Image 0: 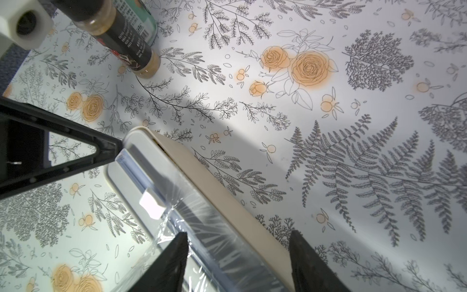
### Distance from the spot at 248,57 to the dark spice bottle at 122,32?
136 mm or so.

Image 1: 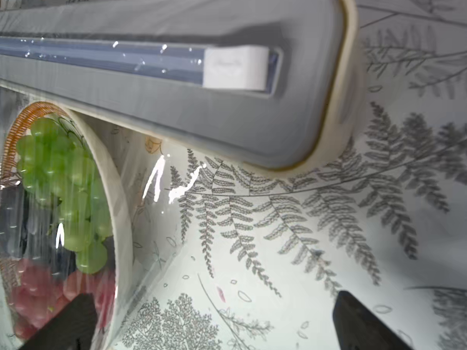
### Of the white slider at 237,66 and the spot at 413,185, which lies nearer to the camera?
The white slider at 237,66 sits closer.

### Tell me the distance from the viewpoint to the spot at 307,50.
About 70 mm.

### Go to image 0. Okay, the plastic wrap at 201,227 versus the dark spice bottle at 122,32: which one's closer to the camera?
That's the plastic wrap.

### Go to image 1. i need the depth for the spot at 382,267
Somewhere near 121 mm.

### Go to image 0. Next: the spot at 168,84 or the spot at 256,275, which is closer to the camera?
The spot at 256,275 is the nearer one.

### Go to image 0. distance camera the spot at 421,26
Its depth is about 157 mm.

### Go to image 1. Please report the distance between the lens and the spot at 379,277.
Around 122 mm.

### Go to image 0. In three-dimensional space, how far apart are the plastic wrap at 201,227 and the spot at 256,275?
About 40 mm apart.

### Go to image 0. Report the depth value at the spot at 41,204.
Depth: 219 mm.

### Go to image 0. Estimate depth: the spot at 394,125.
I'd estimate 147 mm.

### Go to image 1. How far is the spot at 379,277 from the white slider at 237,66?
About 105 mm, straight-line.

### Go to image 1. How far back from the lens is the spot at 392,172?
Estimated at 116 mm.

